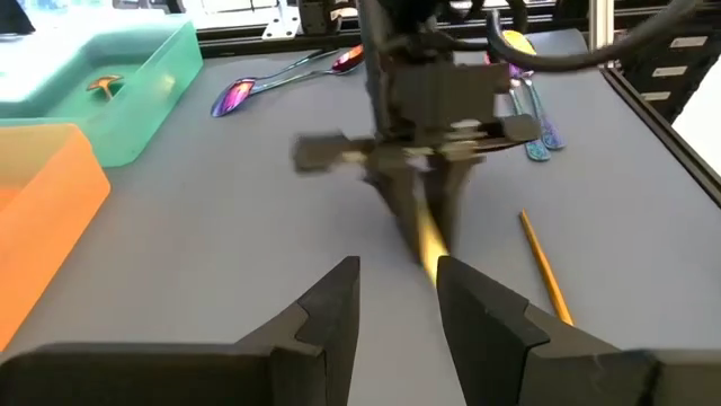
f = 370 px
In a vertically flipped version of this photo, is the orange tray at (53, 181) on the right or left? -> Left
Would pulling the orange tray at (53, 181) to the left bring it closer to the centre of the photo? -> No
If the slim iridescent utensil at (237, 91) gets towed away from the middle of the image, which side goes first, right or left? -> Left
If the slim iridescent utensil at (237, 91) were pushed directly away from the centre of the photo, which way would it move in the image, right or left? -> Left
